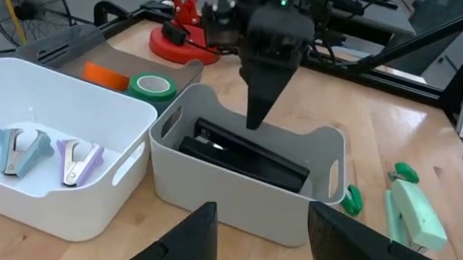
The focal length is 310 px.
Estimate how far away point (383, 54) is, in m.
0.676
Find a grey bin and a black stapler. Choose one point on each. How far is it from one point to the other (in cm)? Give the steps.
Grey bin: pixel (250, 189), depth: about 28.3 cm
Black stapler: pixel (245, 159), depth: about 37.0 cm
Offset in the image plane: about 2.8 cm
Depth offset = 37.0 - 28.3 = 8.7 cm
Total distance = sqrt(offset in the image plane^2 + depth offset^2) = sqrt(2.8^2 + 8.7^2) = 9.1 cm
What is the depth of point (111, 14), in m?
0.668
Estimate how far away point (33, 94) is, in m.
0.359
